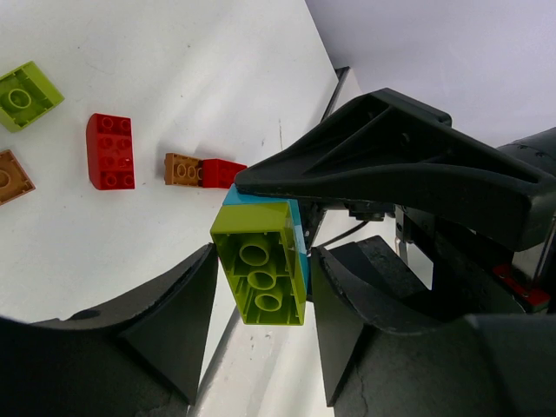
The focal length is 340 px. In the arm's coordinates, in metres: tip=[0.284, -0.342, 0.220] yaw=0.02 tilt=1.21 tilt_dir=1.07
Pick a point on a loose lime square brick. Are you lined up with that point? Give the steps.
Loose lime square brick: at (26, 94)
Going straight down, the gripper lands at: (258, 250)
Gap right in the picture ≈ -0.040 m
Gap up in the picture ≈ 0.103 m
Picture right, in the arm's axes = (cos(yaw), sin(yaw)) = (cos(0.02), sin(0.02)) = (1.000, 0.020)
Picture up, in the arm's axes = (-sin(yaw), cos(yaw)) = (-0.020, 1.000)
Move = gap right × picture right + gap up × picture up = -0.040 × (1.000, 0.020) + 0.103 × (-0.020, 1.000) = (-0.042, 0.102) m
New position = tip + move = (0.284, -0.342) + (-0.042, 0.102) = (0.242, -0.240) m
Distance to move = √((-0.042)² + 0.102²) = 0.110 m
Lined up (within 0.02 m)? 0.110 ≥ 0.02, so no
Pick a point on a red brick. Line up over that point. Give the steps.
Red brick: at (110, 150)
Going straight down, the gripper lands at: (258, 250)
Gap right in the picture ≈ 0.024 m, after correcting for the viewing angle (in raw pixels, the point is left of the landing spot)
Gap up in the picture ≈ 0.076 m
Picture right, in the arm's axes = (cos(yaw), sin(yaw)) = (cos(0.02), sin(0.02)) = (1.000, 0.020)
Picture up, in the arm's axes = (-sin(yaw), cos(yaw)) = (-0.020, 1.000)
Move = gap right × picture right + gap up × picture up = 0.024 × (1.000, 0.020) + 0.076 × (-0.020, 1.000) = (0.022, 0.076) m
New position = tip + move = (0.284, -0.342) + (0.022, 0.076) = (0.306, -0.266) m
Distance to move = √(0.022² + 0.076²) = 0.079 m
Lined up to begin with (within 0.02 m)? 0.079 ≥ 0.02, so no
